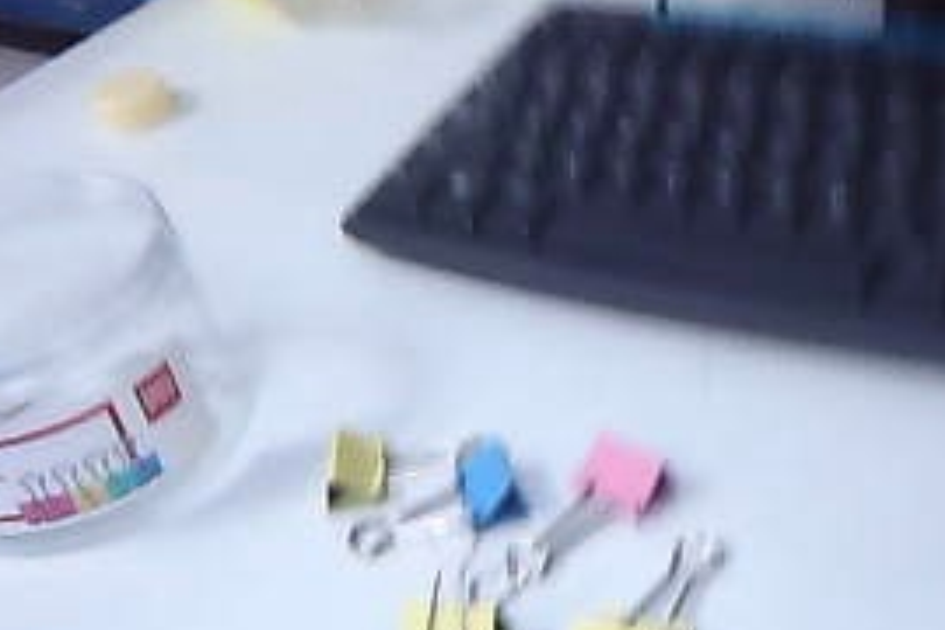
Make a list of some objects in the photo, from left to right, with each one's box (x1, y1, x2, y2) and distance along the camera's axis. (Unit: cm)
beige round object: [94, 70, 178, 133], 65.2 cm
yellow binder clip: [326, 430, 455, 511], 44.6 cm
blue binder clip: [346, 438, 525, 560], 42.6 cm
pink binder clip: [504, 430, 668, 592], 41.9 cm

